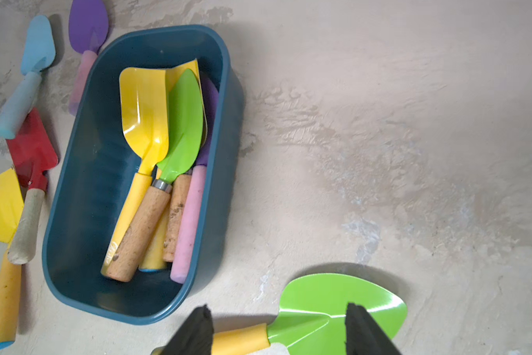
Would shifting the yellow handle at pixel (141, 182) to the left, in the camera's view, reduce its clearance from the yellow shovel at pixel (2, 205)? Yes.
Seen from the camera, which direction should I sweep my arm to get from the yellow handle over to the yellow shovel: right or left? Left.
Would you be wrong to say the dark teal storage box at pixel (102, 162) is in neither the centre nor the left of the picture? Yes.
